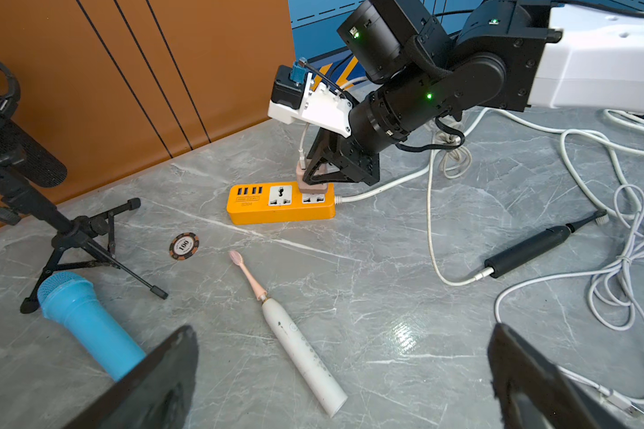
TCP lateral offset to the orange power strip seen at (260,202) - 12.4 cm left
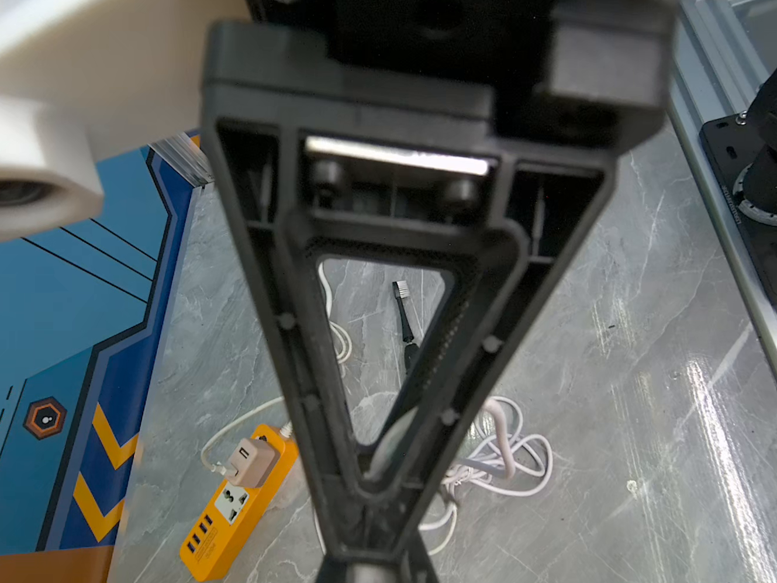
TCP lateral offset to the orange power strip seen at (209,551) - 18.1 cm left
